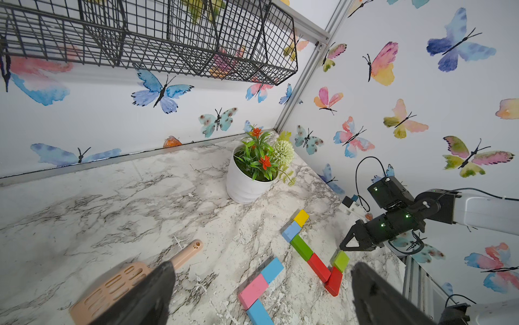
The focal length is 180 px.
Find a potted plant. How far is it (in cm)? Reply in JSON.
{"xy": [260, 160], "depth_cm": 41.1}
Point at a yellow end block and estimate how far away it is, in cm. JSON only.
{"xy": [301, 217], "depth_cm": 55.3}
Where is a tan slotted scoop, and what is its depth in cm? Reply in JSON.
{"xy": [109, 292], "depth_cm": 26.5}
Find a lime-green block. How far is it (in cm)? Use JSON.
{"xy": [298, 243], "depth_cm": 48.3}
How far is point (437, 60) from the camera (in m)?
0.538
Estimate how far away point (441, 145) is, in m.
0.572
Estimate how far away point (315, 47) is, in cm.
72.8
